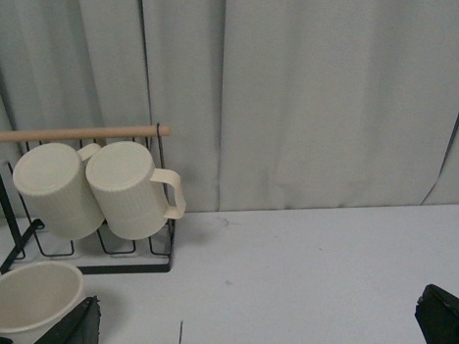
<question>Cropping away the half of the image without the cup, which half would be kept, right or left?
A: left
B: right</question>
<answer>A</answer>
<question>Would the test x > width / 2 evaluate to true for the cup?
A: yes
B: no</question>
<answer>B</answer>
